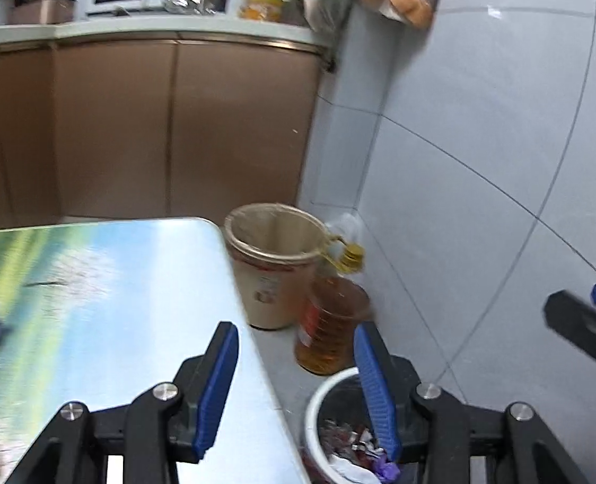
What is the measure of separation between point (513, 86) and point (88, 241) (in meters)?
0.652

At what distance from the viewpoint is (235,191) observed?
1102 mm

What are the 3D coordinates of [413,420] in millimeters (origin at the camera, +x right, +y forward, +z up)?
(29, 69, -44)

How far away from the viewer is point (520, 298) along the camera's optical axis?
0.367 meters

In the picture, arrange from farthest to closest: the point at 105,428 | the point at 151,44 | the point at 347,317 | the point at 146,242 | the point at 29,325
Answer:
the point at 151,44, the point at 347,317, the point at 146,242, the point at 29,325, the point at 105,428

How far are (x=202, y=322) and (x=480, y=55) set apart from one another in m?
0.597

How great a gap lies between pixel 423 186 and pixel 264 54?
0.619 meters

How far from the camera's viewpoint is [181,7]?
42.13 inches

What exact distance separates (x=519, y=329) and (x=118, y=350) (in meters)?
0.482

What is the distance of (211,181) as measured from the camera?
3.503 ft

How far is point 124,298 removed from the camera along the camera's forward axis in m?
0.306

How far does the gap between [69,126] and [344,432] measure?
1.196 metres

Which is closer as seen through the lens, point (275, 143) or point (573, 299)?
point (573, 299)

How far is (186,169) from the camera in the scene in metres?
1.030

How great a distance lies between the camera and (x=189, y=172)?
103.6 cm

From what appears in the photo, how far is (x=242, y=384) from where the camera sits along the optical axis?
25.4 centimetres

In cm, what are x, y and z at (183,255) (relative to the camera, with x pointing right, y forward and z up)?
(-14.1, 38.6, -1.7)

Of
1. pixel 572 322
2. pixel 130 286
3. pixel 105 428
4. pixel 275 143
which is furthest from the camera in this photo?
pixel 275 143

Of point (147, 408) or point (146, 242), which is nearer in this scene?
point (147, 408)

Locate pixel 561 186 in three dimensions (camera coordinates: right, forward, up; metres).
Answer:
(0.332, 0.306, 0.071)

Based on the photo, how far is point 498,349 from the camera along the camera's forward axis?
394 mm

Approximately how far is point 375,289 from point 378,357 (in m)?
0.753
